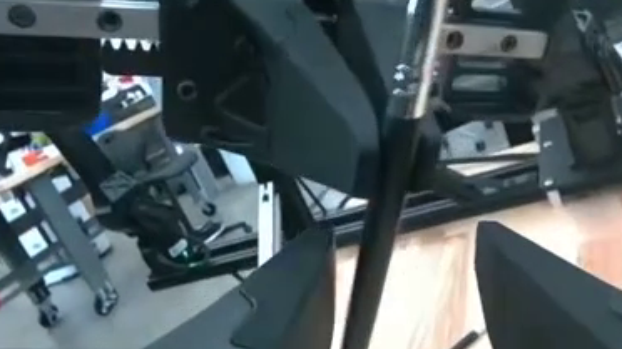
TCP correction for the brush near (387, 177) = 0.2 in to the left, then 0.6 in up
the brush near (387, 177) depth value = 3.9 in
